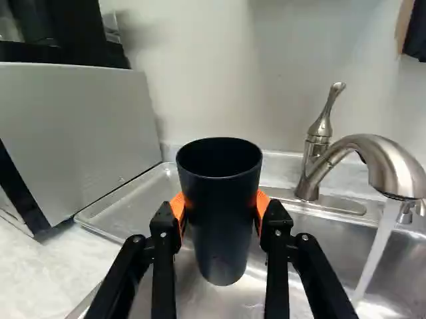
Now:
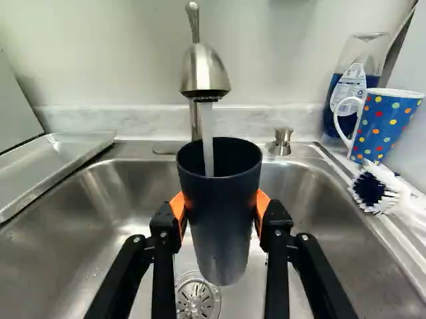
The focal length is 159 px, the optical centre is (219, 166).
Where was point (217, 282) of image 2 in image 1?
moved
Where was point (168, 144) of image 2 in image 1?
[266, 187]
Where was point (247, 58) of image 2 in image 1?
[363, 117]
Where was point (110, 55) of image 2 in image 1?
[230, 108]
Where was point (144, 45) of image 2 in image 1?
[262, 102]
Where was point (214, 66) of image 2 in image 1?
[413, 171]
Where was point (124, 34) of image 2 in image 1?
[246, 94]
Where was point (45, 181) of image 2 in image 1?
hidden
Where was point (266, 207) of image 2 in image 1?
on the gripper
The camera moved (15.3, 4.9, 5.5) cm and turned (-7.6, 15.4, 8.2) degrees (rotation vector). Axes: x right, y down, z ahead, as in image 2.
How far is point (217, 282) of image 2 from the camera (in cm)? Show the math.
Match in image 1: it moved, so can't triangulate
Depth ≈ 18.5 cm
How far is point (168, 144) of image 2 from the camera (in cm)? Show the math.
Match in image 1: (266, 187)
Lens distortion: small
Corrected for the turn = (266, 187) rotated by (7.6, -15.4, -8.2) degrees = (223, 162)
Shift in x = 223 − 168 = 55 px
Pixels from centre = 223 − 219 = 4 px
Depth = (focal length × move right − pixels from centre × move ahead) / shift = (159 × 15.3 − 4 × 5.5) / 55 = (2432.7 − 22) / 55 = 2410.7 / 55 = 43.8 cm
